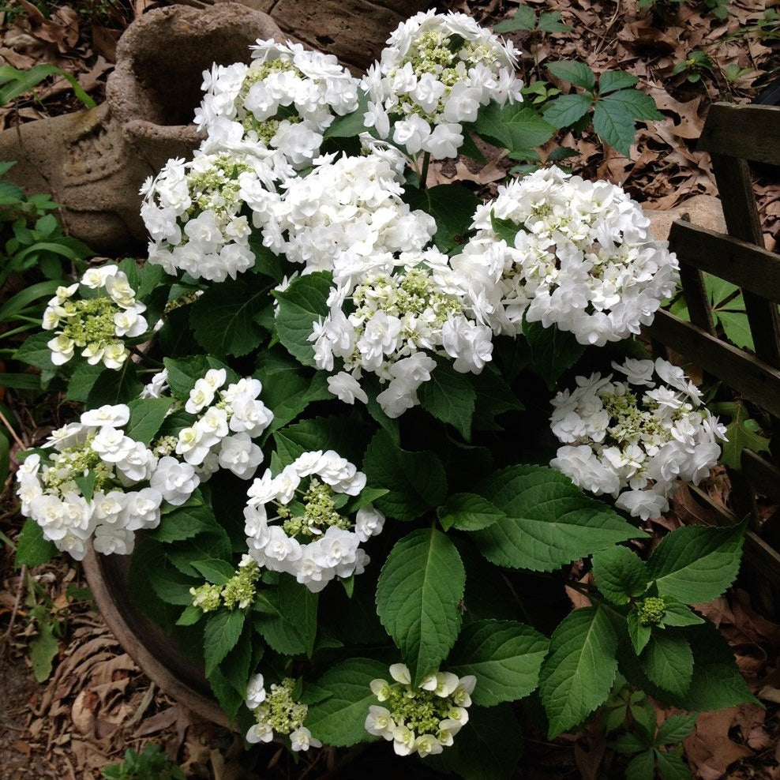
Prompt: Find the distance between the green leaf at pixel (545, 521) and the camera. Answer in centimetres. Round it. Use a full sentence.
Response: The distance from the camera to the green leaf at pixel (545, 521) is 85 cm.

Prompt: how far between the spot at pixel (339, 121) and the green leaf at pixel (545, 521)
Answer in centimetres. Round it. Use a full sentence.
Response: The Euclidean distance from the spot at pixel (339, 121) to the green leaf at pixel (545, 521) measures 39 cm.

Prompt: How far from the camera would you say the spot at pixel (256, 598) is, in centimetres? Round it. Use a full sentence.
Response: In camera coordinates, the spot at pixel (256, 598) has a depth of 85 cm.

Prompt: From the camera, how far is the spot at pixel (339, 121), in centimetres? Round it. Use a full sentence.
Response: Measured from the camera, the spot at pixel (339, 121) is 95 cm away.

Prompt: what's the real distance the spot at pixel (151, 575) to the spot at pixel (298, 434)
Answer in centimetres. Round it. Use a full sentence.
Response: Measured point to point, the spot at pixel (151, 575) and the spot at pixel (298, 434) are 16 cm apart.

